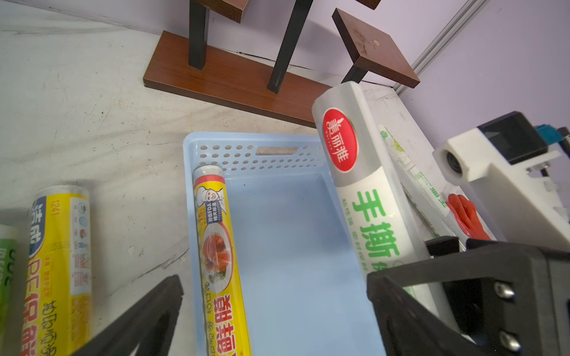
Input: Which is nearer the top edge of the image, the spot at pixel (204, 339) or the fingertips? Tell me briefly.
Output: The fingertips are nearer the top of the image than the spot at pixel (204, 339).
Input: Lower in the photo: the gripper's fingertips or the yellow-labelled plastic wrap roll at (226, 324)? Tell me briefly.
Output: The yellow-labelled plastic wrap roll at (226, 324) is lower in the photo.
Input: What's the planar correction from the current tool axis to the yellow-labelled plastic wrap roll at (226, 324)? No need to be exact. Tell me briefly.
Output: Correction is 5 centimetres left and 12 centimetres down.
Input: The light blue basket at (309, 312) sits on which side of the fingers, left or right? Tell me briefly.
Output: That's right.
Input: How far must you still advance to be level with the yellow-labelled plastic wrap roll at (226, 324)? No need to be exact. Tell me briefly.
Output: The yellow-labelled plastic wrap roll at (226, 324): 5 centimetres.
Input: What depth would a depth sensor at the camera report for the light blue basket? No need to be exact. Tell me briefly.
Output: I'd estimate 26 centimetres.
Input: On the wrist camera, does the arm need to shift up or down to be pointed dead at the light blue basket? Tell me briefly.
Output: Down from the camera's view.
